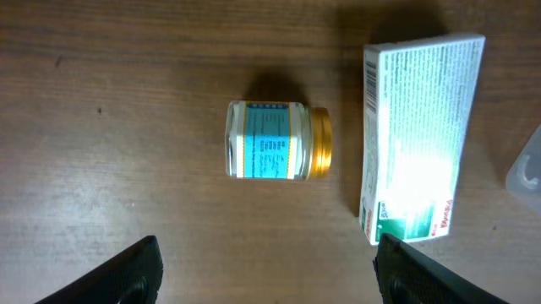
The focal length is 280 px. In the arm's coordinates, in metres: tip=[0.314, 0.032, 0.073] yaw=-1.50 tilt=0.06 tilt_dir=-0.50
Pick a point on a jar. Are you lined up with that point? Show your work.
Jar: pixel (279, 134)
Going straight down, the gripper lands at: (266, 184)
Offset right in the image ~ 0.006 m
Offset up in the image ~ 0.026 m
Image right, in the arm's axes = (cos(yaw), sin(yaw)) = (cos(-1.50), sin(-1.50)) = (0.071, -0.997)
Image up, in the arm's axes = (-sin(yaw), cos(yaw)) = (0.997, 0.071)
Move = offset right * image right + offset up * image up = 0.006 * (0.071, -0.997) + 0.026 * (0.997, 0.071) = (0.026, -0.004) m
Goal = tip + move = (0.314, 0.032) + (0.026, -0.004) = (0.340, 0.028) m
Distance to move = sqrt(0.026**2 + (-0.004)**2) = 0.026 m
Lined up (within 0.02 m)? 0.026 >= 0.02, so no
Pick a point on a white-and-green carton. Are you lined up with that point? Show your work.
White-and-green carton: pixel (421, 72)
Going straight down, the gripper lands at: (266, 184)
Offset right in the image ~ 0.074 m
Offset up in the image ~ 0.054 m
Image right, in the arm's axes = (cos(yaw), sin(yaw)) = (cos(-1.50), sin(-1.50)) = (0.071, -0.997)
Image up, in the arm's axes = (-sin(yaw), cos(yaw)) = (0.997, 0.071)
Move = offset right * image right + offset up * image up = 0.074 * (0.071, -0.997) + 0.054 * (0.997, 0.071) = (0.059, -0.070) m
Goal = tip + move = (0.314, 0.032) + (0.059, -0.070) = (0.373, -0.038) m
Distance to move = sqrt(0.059**2 + (-0.070)**2) = 0.092 m
Lined up (within 0.02 m)? 0.092 >= 0.02, so no
